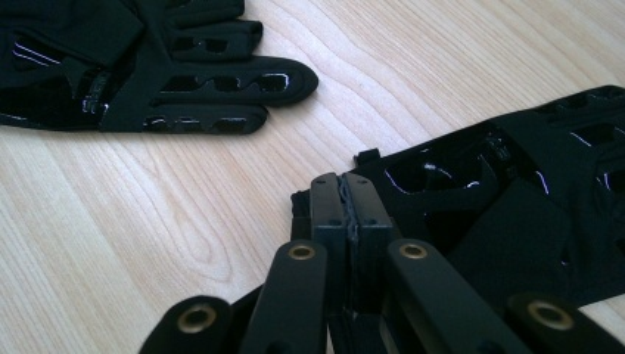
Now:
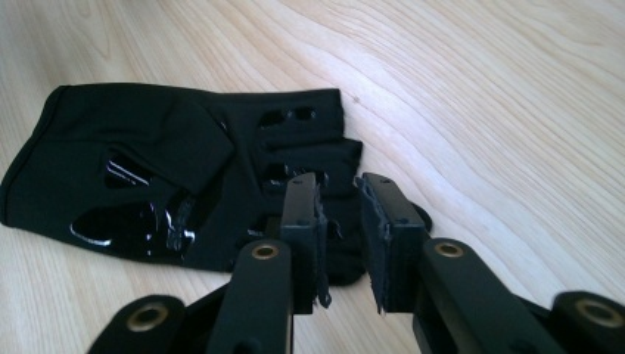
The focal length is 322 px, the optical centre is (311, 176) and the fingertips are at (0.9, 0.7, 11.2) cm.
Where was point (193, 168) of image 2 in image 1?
[106, 47]
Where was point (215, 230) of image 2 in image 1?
[131, 94]
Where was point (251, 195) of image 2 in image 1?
[162, 63]
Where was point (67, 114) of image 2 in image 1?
out of view
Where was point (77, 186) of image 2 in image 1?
out of view
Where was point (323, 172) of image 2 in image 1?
[227, 41]
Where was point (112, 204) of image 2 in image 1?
[24, 82]
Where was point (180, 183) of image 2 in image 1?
[93, 60]
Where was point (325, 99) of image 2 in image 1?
out of view
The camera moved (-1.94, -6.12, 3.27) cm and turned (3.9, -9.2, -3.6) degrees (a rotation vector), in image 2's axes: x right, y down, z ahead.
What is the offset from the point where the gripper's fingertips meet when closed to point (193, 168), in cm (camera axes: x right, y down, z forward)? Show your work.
Same point in image 1: (106, 47)
Lens distortion: small
With the camera's turn undone = (106, 47) rotated by (-3.9, 9.2, 3.6) degrees = (183, 71)
Disparity in y = 71 - 168 = -97 px
Pixels from centre = 71 - 176 = -105 px
Depth = (focal length * move down - pixels from centre * move ahead) / disparity = (322 * (-6.12) - (-105) * 3.27) / (-97) = (-1970.64 - (-343.35)) / (-97) = -1627.29 / (-97) = 16.8 cm
Right of the camera = (x - centre x) * depth / focal length = (193 - 311) * 16.8 / 322 = -6.2 cm
Down from the camera = (y - centre y) * depth / focal length = (168 - 176) * 16.8 / 322 = -0.4 cm
Offset = (right, down, depth) - fingertips = (-6.2, -0.4, 16.8) - (0.9, 0.7, 11.2) = (-7.1, -1.1, 5.6) cm
If I closed now, would that point be between the fingertips? no
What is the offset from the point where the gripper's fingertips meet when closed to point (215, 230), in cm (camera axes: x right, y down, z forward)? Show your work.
Same point in image 1: (131, 94)
Lens distortion: small
With the camera's turn undone = (131, 94) rotated by (-3.9, 9.2, 3.6) degrees = (200, 113)
Disparity in y = 113 - 230 = -117 px
Pixels from centre = 113 - 176 = -63 px
Depth = (focal length * move down - pixels from centre * move ahead) / disparity = (322 * (-6.12) - (-63) * 3.27) / (-117) = (-1970.64 - (-206.01)) / (-117) = -1764.63 / (-117) = 15.1 cm
Right of the camera = (x - centre x) * depth / focal length = (215 - 311) * 15.1 / 322 = -4.5 cm
Down from the camera = (y - centre y) * depth / focal length = (230 - 176) * 15.1 / 322 = 2.5 cm
Offset = (right, down, depth) - fingertips = (-4.5, 2.5, 15.1) - (0.9, 0.7, 11.2) = (-5.4, 1.8, 3.9) cm
If I closed now, would that point be between the fingertips? no
